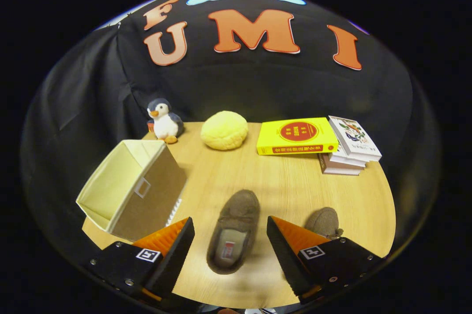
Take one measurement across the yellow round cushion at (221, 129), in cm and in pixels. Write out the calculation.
True size: about 15.8 cm
Opposite edges: (202, 125), (246, 136)
Size in pixels = sqrt((246 - 202)^2 + (136 - 125)^2) = 45 px
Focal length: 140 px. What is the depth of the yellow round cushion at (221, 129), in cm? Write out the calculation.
Distance = focal length * true size / size in pixels = 140 * 15.8 / 45 = 49.2 cm
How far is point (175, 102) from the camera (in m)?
0.757
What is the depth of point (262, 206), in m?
0.348
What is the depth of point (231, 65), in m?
0.497
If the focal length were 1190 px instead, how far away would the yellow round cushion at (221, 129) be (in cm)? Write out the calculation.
Distance = focal length * true size / size in pixels = 1190 * 15.8 / 45 = 417.8 cm
